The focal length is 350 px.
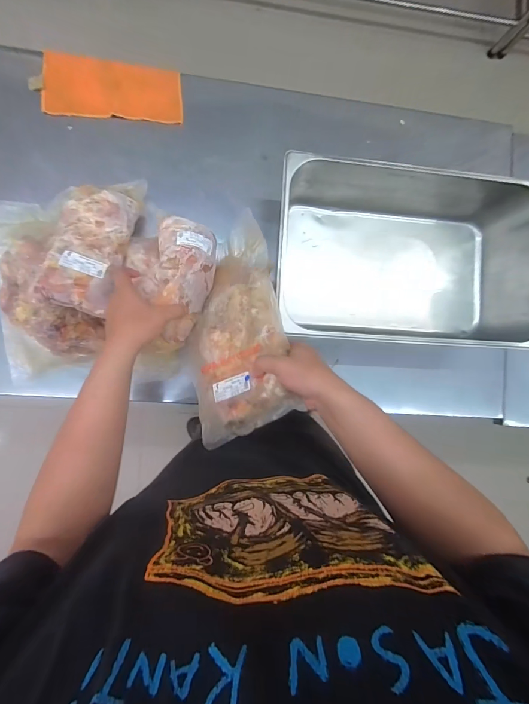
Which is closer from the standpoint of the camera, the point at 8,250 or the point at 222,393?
the point at 222,393

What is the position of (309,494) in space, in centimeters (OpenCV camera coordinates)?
(4.8, 15.6, 38.7)

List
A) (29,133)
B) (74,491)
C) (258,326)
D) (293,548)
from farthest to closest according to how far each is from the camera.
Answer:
(29,133) > (258,326) > (74,491) > (293,548)

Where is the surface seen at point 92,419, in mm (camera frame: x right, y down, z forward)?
(-226, 88, 442)

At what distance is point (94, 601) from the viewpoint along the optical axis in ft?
0.783

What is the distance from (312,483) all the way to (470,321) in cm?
61.6

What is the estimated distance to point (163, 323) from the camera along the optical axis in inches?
20.48

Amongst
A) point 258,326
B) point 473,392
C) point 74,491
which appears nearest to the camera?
point 74,491

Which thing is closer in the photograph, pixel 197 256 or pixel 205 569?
pixel 205 569

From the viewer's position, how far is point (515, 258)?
74.9 cm

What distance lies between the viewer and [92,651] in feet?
0.691

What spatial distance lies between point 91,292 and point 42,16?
6.581 ft

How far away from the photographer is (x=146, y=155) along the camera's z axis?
2.308 feet

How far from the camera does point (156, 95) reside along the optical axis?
2.330 feet

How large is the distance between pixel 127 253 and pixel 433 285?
677 millimetres

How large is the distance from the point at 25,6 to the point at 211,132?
178.9cm

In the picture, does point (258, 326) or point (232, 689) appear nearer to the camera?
point (232, 689)

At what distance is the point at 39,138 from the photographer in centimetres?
65.8

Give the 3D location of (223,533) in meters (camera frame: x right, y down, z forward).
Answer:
(-0.040, 0.171, 0.328)

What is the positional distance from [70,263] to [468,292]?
837 mm

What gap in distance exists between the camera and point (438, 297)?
83.2 centimetres

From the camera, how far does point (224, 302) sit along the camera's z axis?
1.848 feet

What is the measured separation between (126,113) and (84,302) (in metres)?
0.434
